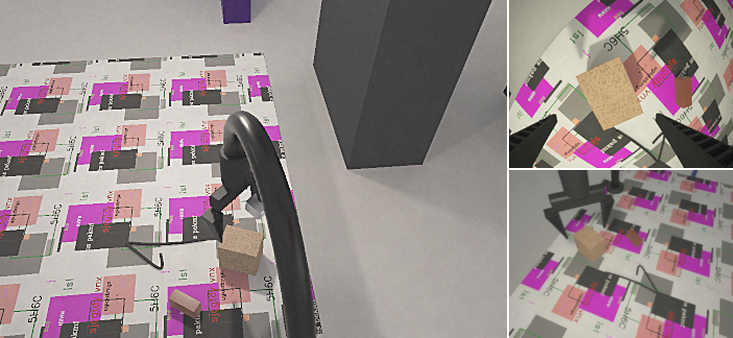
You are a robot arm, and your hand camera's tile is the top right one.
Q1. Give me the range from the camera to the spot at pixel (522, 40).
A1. 0.753m.

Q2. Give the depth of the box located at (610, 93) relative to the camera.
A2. It's 0.151m away.

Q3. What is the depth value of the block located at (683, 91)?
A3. That's 0.220m.

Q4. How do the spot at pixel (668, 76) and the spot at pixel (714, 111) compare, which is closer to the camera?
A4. The spot at pixel (668, 76) is closer to the camera.

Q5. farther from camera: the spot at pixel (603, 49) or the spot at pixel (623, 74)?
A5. That would be the spot at pixel (603, 49).

